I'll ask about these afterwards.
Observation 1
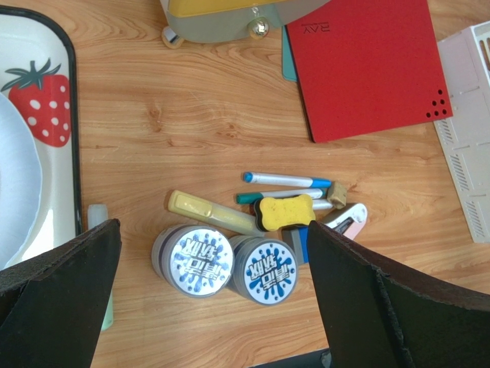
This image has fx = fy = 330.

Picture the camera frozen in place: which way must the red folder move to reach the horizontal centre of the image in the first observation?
Left
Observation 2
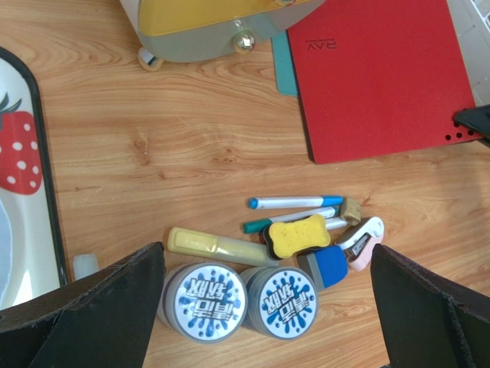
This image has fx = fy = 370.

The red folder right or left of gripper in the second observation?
Right
